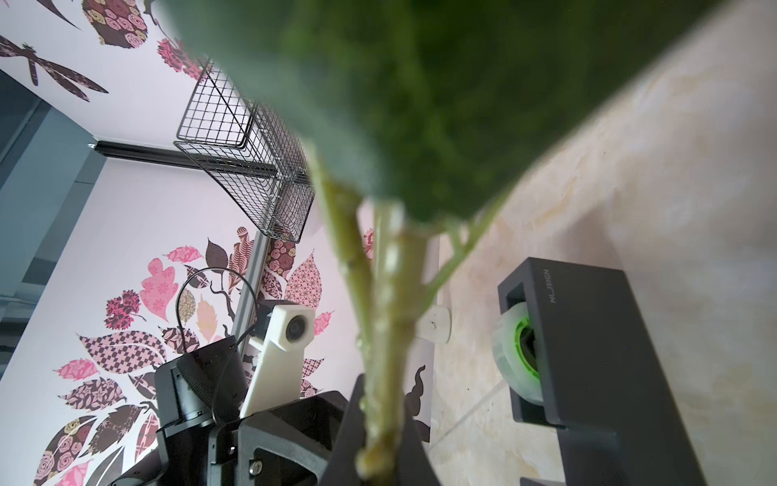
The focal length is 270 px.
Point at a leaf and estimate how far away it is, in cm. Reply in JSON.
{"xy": [98, 393], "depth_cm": 59.1}
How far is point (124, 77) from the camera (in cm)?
53.0
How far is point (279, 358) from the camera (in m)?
0.227
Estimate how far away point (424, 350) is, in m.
0.640
